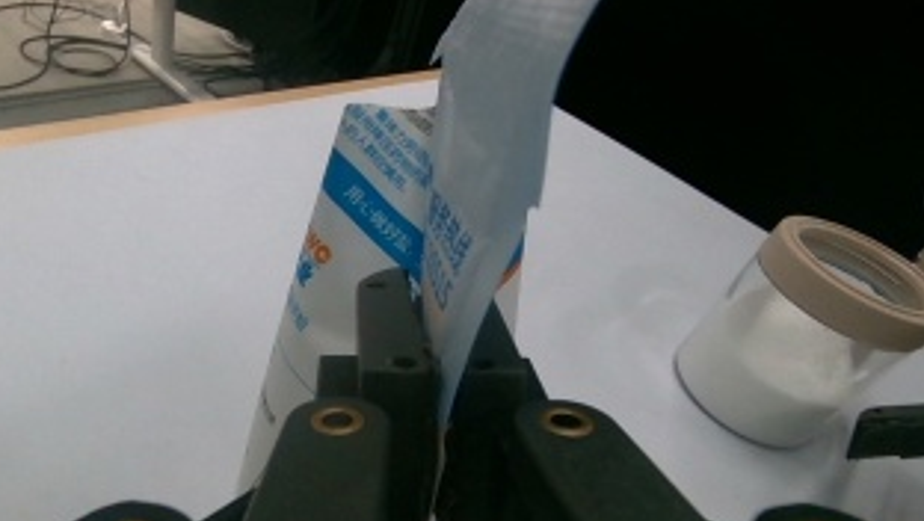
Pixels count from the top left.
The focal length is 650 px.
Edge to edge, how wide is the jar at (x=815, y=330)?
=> I'd put it at 73 millimetres.
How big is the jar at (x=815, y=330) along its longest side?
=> Approximately 117 millimetres.
